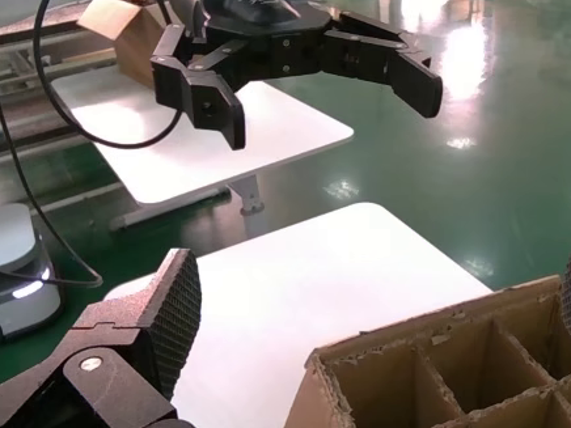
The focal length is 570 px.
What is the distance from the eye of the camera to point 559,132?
2617 mm

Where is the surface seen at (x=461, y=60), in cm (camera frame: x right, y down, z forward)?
(112.5, -97.6, 357.9)

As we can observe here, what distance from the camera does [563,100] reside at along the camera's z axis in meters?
2.907

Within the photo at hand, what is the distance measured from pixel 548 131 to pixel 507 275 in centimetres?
112.7

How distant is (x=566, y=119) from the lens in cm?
271.3

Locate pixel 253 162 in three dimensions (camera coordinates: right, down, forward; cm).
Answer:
(-7.9, -13.1, 149.6)

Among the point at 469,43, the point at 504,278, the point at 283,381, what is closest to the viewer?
the point at 283,381

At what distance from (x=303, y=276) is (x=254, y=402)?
0.938 ft

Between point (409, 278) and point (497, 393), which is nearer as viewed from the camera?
point (497, 393)

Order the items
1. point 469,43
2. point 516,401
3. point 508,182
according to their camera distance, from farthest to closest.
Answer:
point 469,43, point 508,182, point 516,401

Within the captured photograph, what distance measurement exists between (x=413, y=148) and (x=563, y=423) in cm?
232.8

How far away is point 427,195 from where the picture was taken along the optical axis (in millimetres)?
2300

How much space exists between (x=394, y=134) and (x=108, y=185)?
1.369m

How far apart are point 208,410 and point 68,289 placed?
1457mm

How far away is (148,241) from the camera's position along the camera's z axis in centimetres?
227.5

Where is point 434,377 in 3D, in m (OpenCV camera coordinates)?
(0.124, 0.136, 0.460)

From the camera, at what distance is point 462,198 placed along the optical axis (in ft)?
7.398

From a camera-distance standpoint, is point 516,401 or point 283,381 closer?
point 516,401

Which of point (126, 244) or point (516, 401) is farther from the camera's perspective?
point (126, 244)

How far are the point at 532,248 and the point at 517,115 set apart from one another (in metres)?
1.128

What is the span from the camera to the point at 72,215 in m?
2.517

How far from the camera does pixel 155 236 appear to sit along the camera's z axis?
90.77 inches

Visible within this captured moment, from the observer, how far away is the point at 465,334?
0.503 meters
